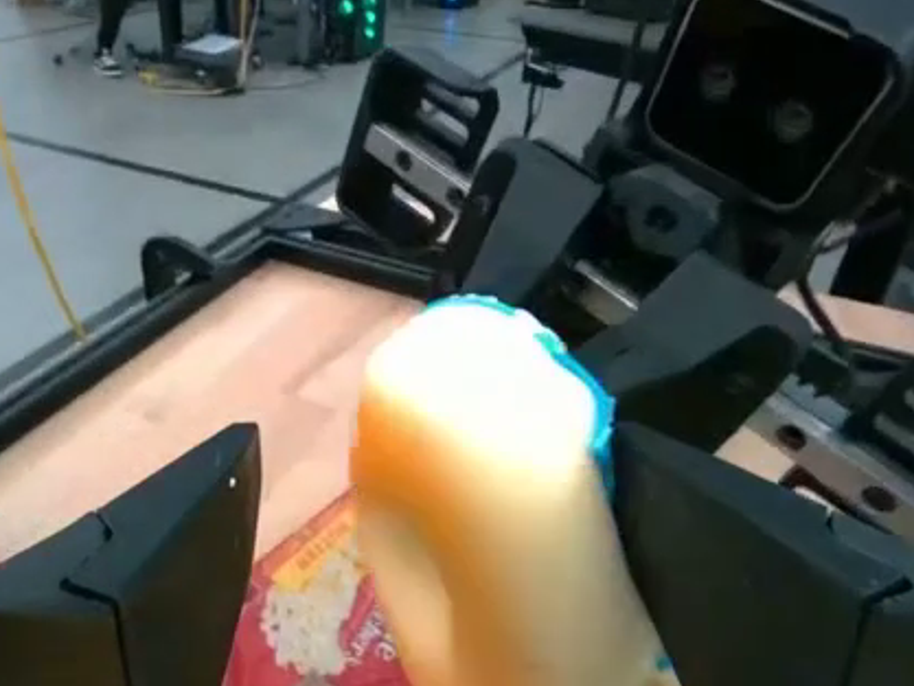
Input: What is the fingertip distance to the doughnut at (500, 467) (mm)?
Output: approximately 14 mm
